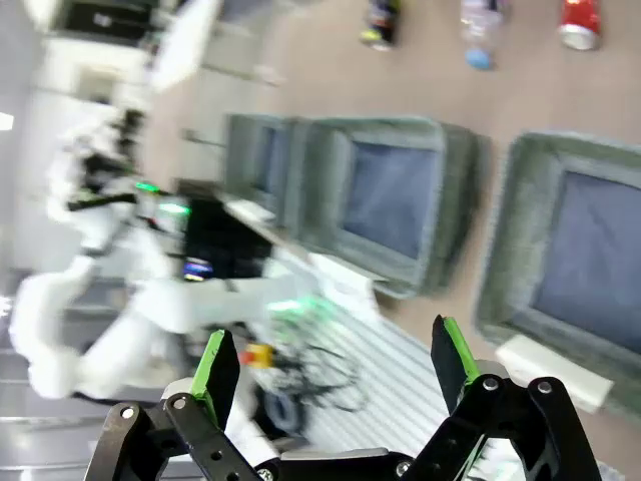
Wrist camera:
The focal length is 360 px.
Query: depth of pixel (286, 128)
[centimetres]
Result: 64.5
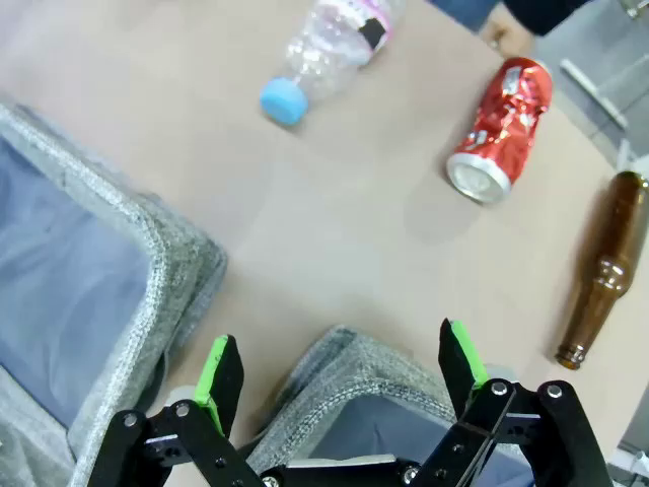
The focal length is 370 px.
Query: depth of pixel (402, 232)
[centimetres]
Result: 26.3
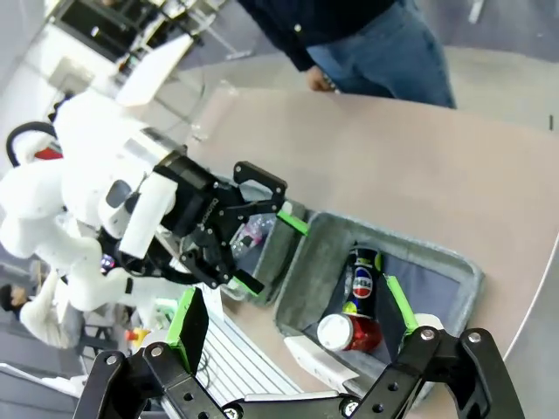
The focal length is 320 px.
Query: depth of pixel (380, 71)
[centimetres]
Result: 73.6
